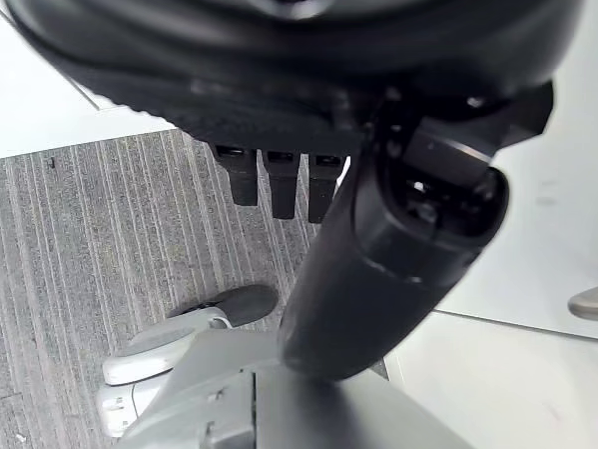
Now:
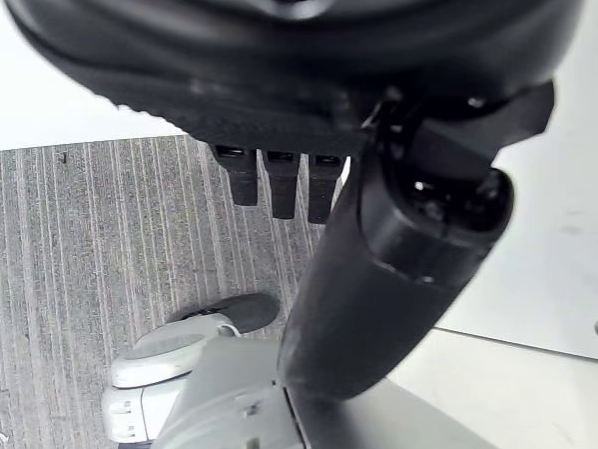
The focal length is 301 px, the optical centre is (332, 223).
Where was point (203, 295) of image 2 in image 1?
[201, 290]
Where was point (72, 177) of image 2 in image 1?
[62, 181]
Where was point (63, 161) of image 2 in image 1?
[52, 166]
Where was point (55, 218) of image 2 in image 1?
[49, 223]
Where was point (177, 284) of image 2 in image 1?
[174, 280]
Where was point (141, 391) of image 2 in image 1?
[132, 387]
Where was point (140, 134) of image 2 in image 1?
[124, 133]
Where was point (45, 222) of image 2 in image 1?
[40, 228]
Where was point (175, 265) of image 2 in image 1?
[171, 262]
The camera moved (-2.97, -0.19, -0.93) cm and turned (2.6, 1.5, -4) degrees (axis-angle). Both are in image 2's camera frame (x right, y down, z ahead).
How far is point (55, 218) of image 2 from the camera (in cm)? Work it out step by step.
In image 1: (49, 223)
Lens distortion: small
Without the rotation = (49, 223) rotated by (-2.6, -1.5, 4) degrees = (34, 216)
Shift in x = 34 - 55 = -21 px
Pixels from centre = 34 - 332 = -298 px
Depth = (focal length * move right - pixels from centre * move ahead) / shift = (301 * (-2.97) - (-298) * (-0.93)) / (-21) = (-893.97 - 277.14) / (-21) = -1171.11 / (-21) = 55.8 cm
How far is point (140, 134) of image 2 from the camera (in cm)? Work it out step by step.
In image 1: (124, 133)
Lens distortion: small
Without the rotation = (124, 133) rotated by (-2.6, -1.5, 4) degrees = (122, 132)
Shift in x = 122 - 140 = -18 px
Pixels from centre = 122 - 332 = -210 px
Depth = (focal length * move right - pixels from centre * move ahead) / shift = (301 * (-2.97) - (-210) * (-0.93)) / (-18) = (-893.97 - 195.3) / (-18) = -1089.27 / (-18) = 60.5 cm
